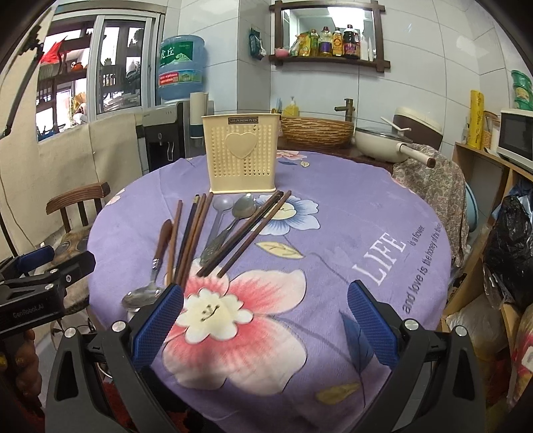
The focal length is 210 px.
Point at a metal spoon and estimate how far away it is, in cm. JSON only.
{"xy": [243, 209], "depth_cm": 31.5}
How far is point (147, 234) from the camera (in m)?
0.266
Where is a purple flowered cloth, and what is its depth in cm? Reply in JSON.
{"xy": [262, 350], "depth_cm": 13.3}
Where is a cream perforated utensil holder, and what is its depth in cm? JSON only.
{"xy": [241, 143], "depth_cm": 35.0}
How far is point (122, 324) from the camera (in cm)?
6.2
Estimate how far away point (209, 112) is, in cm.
99.7
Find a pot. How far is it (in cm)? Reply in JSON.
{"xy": [382, 145], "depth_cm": 69.0}
